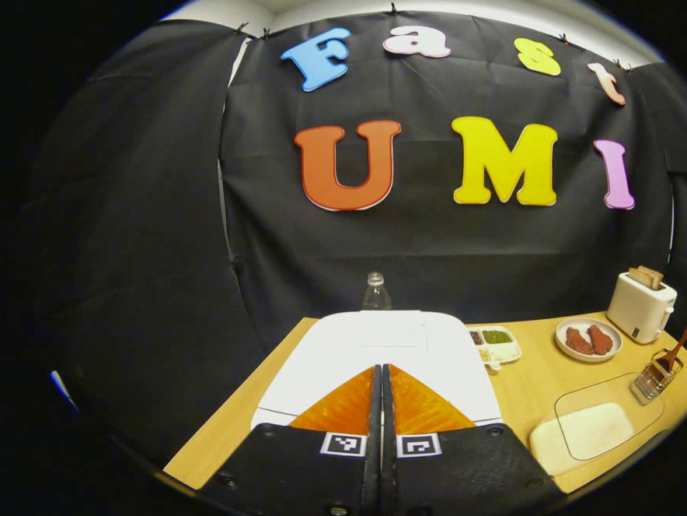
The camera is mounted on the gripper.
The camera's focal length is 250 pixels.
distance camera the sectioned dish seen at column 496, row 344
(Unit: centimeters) 45.7 centimeters
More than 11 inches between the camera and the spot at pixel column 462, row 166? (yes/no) Yes
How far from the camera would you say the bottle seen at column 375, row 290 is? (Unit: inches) 17.8 inches
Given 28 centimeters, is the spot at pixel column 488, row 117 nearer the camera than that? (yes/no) No
